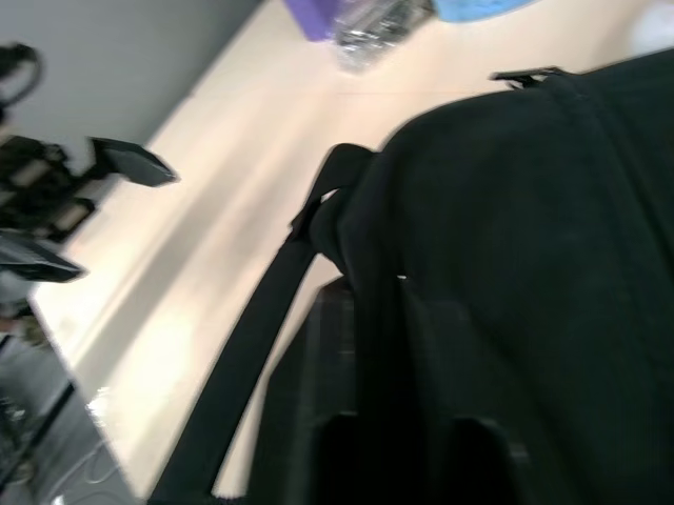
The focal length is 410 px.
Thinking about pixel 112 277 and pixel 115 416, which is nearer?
pixel 115 416

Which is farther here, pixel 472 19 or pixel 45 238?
pixel 472 19

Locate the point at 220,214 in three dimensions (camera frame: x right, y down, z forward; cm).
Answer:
(-11.2, -3.6, 40.4)

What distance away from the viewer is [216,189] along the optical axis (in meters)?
0.436

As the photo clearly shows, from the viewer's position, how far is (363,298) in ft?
0.278

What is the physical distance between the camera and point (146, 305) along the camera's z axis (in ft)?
1.262

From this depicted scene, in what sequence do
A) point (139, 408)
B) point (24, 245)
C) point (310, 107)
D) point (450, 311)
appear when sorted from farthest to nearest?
point (310, 107) > point (139, 408) > point (24, 245) > point (450, 311)

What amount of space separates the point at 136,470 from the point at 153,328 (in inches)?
4.66

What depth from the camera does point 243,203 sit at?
1.284ft

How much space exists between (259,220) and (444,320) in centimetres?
30.4

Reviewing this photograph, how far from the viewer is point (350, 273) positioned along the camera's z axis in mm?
94

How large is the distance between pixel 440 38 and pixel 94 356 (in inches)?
17.23

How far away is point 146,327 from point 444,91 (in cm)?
32.4

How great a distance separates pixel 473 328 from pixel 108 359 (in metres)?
0.382

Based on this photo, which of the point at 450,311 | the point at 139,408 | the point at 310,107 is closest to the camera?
the point at 450,311

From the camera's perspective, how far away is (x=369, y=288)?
3.54 inches

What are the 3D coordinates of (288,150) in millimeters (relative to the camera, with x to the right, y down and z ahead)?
(-46, -97, 402)

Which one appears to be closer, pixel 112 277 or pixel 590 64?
pixel 590 64

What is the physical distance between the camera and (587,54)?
10.48 inches

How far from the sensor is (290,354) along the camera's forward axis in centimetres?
6.7

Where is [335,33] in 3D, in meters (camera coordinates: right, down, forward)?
(0.001, -0.247, 0.463)

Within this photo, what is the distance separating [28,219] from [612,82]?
1.053ft

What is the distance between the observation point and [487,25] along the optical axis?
35.0 centimetres
